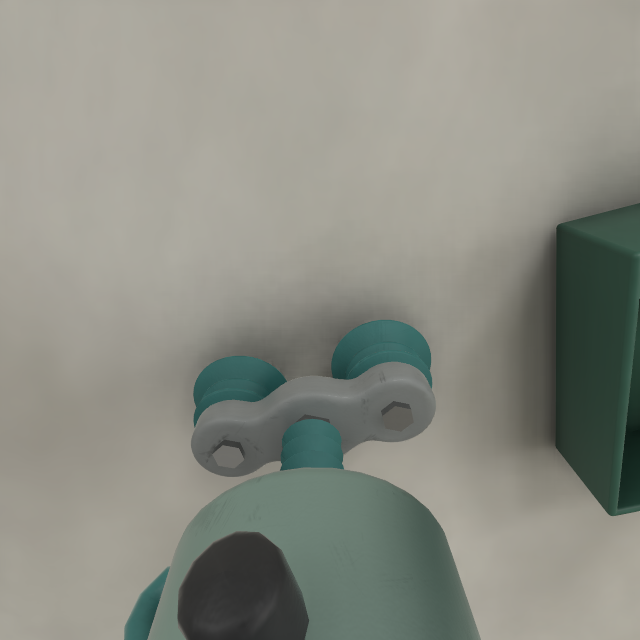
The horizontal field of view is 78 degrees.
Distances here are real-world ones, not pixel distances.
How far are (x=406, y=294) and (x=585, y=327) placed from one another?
0.057 metres

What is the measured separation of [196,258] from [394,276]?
66 millimetres

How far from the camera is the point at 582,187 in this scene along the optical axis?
4.87 inches

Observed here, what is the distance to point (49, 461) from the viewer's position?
166mm

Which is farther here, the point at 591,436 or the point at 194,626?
the point at 591,436

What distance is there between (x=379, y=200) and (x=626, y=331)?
7.8 cm

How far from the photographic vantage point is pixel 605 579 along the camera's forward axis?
216mm

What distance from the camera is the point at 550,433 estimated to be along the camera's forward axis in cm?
16.8

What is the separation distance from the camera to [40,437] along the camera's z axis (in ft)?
0.525

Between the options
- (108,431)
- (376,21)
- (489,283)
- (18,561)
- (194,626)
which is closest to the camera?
(194,626)

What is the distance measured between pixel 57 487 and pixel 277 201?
15.8 centimetres

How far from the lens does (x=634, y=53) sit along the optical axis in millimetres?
108

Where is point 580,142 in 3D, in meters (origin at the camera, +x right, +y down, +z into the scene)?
(0.078, -0.053, 0.118)

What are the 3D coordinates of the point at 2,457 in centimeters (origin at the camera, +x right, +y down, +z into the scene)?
(-13.2, 5.7, 16.4)

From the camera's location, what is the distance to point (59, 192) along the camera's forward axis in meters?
0.119

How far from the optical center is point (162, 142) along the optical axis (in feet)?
0.375

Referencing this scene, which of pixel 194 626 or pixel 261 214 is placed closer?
pixel 194 626

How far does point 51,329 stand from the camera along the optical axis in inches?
5.48

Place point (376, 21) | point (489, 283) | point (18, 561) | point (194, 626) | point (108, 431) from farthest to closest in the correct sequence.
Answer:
1. point (18, 561)
2. point (108, 431)
3. point (489, 283)
4. point (376, 21)
5. point (194, 626)

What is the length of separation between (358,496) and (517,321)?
0.109 m

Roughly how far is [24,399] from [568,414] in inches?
8.22

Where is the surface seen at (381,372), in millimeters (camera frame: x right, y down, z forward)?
(17, 14, 107)
